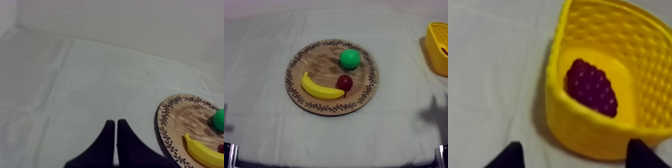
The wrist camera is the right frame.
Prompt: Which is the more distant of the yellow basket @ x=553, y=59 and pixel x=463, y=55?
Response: pixel x=463, y=55

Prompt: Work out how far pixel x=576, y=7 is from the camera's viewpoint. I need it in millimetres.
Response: approximately 380 millimetres

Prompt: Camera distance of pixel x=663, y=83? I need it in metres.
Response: approximately 0.374 metres

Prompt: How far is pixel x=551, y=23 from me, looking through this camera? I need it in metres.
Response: approximately 0.475 metres

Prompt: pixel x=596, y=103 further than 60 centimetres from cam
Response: no

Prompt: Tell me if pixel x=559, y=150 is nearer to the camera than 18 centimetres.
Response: no

